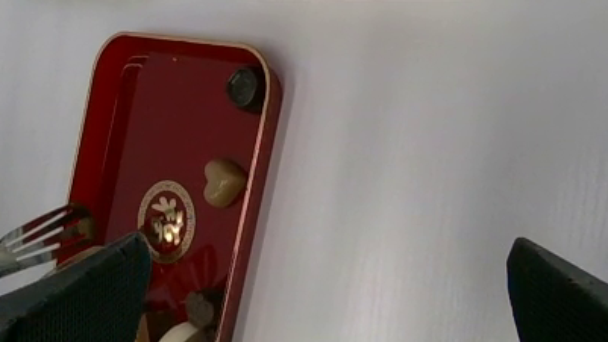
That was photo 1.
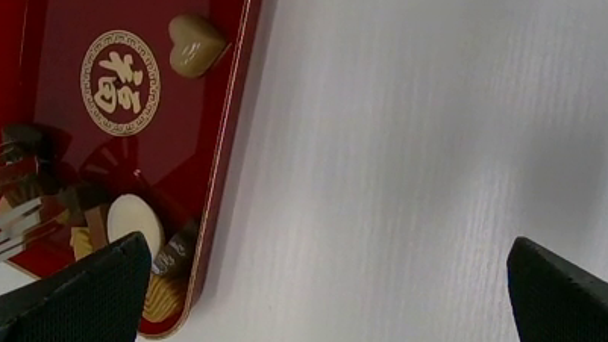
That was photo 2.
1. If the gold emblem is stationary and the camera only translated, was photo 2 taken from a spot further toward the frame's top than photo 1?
No
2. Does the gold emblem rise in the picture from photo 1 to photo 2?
Yes
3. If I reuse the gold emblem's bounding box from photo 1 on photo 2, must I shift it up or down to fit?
Up
